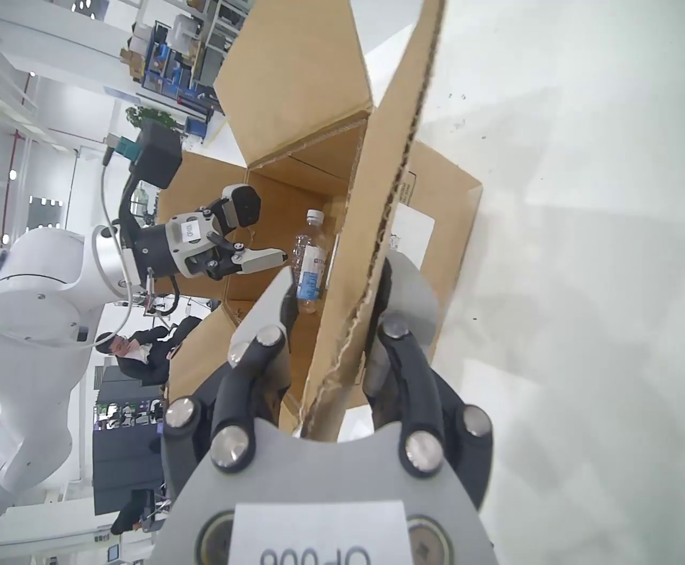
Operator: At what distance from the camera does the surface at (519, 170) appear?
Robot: 23.1 cm
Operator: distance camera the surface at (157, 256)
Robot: 25.4 cm
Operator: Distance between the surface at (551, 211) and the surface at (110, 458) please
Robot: 656.0 cm
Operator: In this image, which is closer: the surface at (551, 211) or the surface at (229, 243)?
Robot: The surface at (551, 211)
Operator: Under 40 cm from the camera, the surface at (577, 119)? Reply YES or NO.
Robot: YES
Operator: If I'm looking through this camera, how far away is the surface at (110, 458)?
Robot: 408.8 cm
